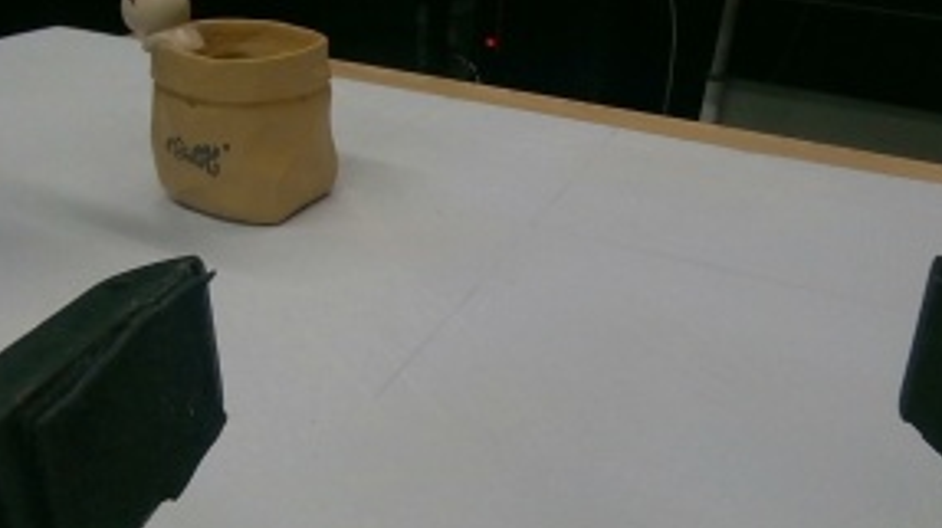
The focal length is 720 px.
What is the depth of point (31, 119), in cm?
43.2
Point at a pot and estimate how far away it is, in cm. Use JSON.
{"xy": [241, 116], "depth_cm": 29.8}
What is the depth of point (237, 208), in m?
0.319
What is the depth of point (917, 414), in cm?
8.9
